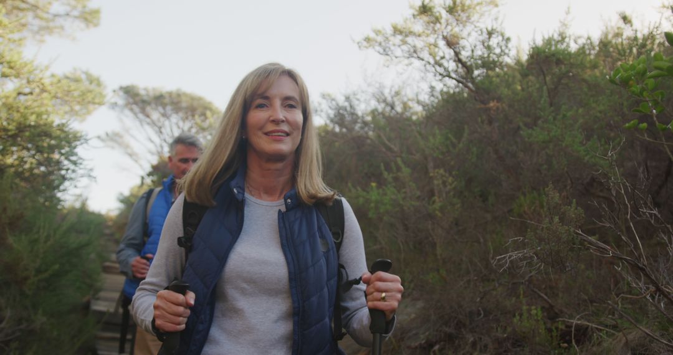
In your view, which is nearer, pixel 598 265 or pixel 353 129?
pixel 598 265

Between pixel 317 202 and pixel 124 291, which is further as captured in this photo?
pixel 124 291

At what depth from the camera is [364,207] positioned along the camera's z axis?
7.62m

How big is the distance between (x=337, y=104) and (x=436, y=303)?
204 inches

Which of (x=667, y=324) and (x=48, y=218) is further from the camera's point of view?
(x=48, y=218)

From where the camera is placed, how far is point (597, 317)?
4.07 meters

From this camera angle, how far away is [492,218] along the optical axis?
6.11 m

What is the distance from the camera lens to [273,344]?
208cm

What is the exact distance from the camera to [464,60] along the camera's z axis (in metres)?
7.09

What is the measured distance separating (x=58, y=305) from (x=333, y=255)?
503cm

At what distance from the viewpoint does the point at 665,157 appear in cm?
506

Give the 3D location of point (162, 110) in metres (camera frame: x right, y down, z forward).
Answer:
(-9.76, -3.75, 31.55)

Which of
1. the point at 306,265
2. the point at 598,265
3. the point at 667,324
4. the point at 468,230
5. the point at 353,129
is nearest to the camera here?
the point at 306,265

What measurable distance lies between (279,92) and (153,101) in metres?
30.8

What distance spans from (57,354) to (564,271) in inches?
195

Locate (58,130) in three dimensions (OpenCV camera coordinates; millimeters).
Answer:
(-3636, -616, 7375)

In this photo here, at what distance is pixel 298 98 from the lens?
2.50 m

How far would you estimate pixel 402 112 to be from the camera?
8.46 m

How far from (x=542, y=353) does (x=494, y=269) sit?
1179 millimetres

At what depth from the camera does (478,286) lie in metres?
4.86

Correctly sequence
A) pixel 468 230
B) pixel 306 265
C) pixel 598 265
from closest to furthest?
pixel 306 265 < pixel 598 265 < pixel 468 230

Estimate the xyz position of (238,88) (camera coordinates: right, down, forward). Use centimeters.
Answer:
(-43, -39, 246)

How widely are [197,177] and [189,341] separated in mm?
643
